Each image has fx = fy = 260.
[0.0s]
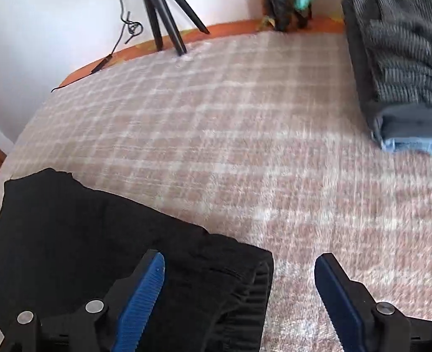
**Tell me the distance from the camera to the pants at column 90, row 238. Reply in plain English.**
Maybe 7.9 inches.

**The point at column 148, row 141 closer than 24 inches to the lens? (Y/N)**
Y

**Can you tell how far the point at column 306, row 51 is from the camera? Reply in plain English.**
Maybe 11.5 inches.

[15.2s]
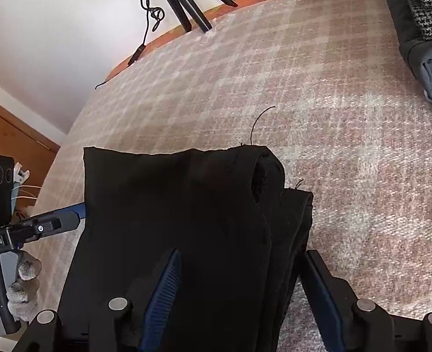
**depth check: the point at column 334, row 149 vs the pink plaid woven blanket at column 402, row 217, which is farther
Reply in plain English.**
The point at column 334, row 149, I'd say.

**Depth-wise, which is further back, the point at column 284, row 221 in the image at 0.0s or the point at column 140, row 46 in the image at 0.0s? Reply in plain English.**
The point at column 140, row 46 in the image at 0.0s is further away.

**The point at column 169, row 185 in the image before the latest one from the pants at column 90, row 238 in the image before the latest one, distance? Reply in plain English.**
Around 3.5 inches, point to point.

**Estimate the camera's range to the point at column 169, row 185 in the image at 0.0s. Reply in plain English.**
The camera is 9.4 inches from the point at column 169, row 185 in the image at 0.0s.

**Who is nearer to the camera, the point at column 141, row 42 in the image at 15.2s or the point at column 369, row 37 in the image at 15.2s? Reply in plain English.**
The nearer one is the point at column 369, row 37 in the image at 15.2s.

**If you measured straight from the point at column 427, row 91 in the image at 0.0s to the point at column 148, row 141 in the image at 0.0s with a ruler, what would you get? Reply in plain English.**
Best guess: 10.8 inches.

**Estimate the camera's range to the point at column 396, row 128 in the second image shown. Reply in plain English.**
Maybe 4.6 inches.

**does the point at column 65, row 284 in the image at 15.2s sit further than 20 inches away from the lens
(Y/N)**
N

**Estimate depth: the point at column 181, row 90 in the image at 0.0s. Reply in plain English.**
12.7 inches, roughly.

